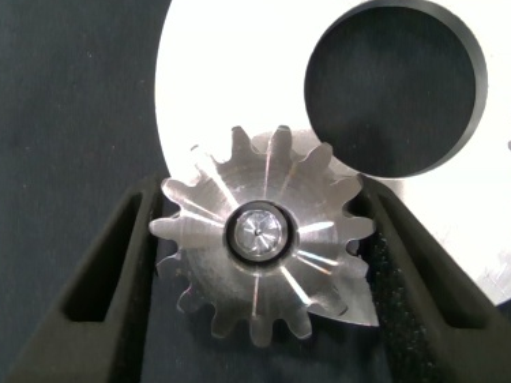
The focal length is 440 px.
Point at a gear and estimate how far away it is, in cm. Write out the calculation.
Pixel: (263, 228)
Edges: (190, 284), (356, 177)
Size in the image = √((356 - 190)² + (284 - 177)²) = 197 px
Actual size ≈ 4.4 cm
Depth = focal length · actual size / size in the image = 440 · 4.4 / 197 = 9.8 cm
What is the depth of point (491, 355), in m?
0.071
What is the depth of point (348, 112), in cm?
13.5
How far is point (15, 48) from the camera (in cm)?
14.5
